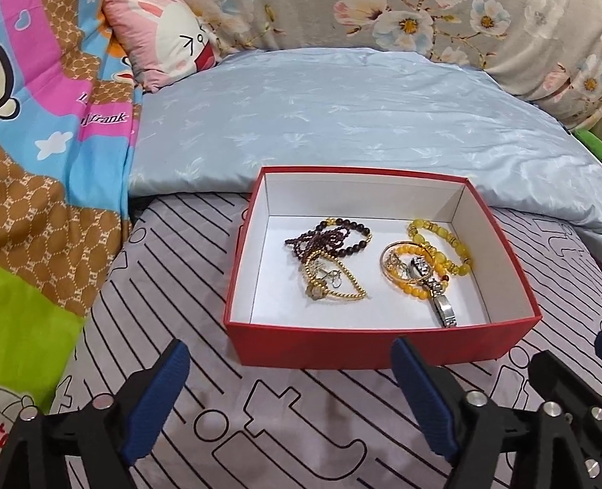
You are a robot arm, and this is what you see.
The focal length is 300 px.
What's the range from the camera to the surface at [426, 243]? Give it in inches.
11.5

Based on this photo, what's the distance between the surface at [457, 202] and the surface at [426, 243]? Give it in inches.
2.7

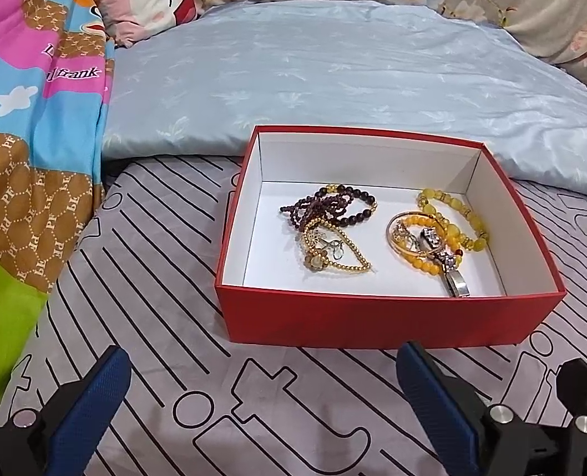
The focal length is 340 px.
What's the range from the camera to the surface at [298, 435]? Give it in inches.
7.0

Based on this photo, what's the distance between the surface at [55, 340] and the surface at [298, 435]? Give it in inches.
7.5

